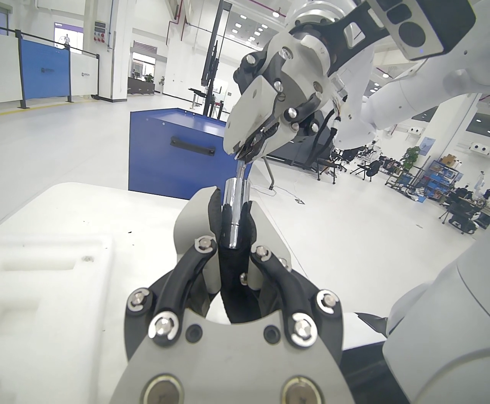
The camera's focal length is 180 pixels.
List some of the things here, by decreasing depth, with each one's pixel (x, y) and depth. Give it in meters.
1. black office chair: [369, 170]; 5.754 m
2. green potted plant: [410, 158]; 5.576 m
3. black office chair: [327, 163]; 4.405 m
4. blue metal cabinet: [175, 152]; 0.591 m

